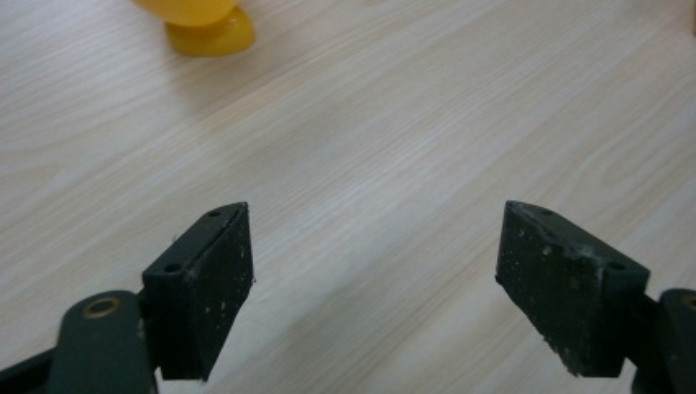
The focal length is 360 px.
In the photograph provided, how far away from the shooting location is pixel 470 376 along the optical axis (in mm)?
138

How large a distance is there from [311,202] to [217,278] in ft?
0.306

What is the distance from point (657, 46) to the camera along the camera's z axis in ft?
0.738

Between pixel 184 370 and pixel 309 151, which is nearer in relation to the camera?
pixel 184 370

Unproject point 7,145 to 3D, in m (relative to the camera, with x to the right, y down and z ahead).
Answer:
(-0.169, -0.026, 0.176)

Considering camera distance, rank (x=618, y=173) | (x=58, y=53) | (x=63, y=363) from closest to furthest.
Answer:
(x=63, y=363) < (x=618, y=173) < (x=58, y=53)

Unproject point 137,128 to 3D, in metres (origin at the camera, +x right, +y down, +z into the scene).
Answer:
(-0.109, -0.035, 0.183)

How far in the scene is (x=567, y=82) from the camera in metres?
0.209

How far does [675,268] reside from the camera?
0.161 metres

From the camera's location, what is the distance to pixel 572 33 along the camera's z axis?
0.747 ft

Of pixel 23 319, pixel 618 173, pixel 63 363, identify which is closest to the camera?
pixel 63 363

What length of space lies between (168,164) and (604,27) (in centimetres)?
28.0

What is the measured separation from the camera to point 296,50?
212mm

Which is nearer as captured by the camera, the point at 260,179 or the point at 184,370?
the point at 184,370

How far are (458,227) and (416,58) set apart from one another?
0.108 m

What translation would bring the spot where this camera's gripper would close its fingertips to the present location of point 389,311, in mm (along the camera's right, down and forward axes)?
(8, 40, 34)

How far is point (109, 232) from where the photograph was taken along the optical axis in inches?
6.22

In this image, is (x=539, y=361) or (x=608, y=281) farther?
(x=539, y=361)

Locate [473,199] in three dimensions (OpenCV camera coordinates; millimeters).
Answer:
(61, 1, 172)

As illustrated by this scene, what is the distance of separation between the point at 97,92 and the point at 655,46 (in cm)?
33.6

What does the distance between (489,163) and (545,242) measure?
11.1 centimetres

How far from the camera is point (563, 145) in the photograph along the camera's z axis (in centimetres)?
18.9

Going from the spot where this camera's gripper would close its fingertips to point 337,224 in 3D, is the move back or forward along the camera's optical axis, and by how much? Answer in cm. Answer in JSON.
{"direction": "forward", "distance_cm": 5.0}

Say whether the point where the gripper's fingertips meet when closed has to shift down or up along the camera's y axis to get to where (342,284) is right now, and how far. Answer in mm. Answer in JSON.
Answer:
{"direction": "down", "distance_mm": 30}

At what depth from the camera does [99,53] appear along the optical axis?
0.205 metres

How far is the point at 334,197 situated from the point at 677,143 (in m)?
0.189

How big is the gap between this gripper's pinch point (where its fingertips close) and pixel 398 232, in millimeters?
52
